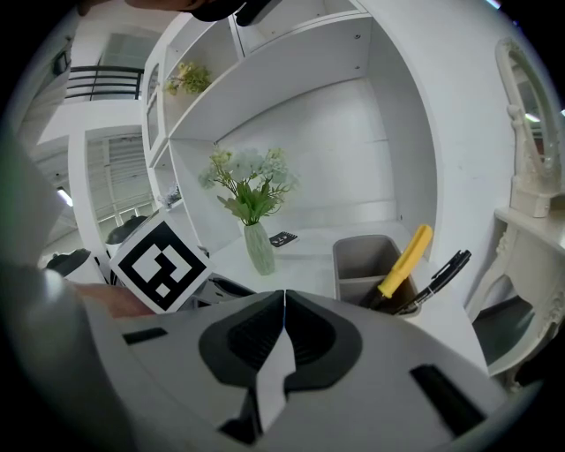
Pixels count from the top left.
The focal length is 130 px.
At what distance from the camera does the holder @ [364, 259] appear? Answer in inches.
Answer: 7.6 in.
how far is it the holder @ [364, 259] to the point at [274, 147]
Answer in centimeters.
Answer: My estimate is 48.6 cm.
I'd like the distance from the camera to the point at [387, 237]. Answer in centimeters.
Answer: Depth: 17.2 cm.
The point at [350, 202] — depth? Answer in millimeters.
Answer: Somewhere near 434 mm.
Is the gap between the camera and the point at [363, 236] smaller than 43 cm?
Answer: Yes.
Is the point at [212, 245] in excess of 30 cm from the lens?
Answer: Yes.
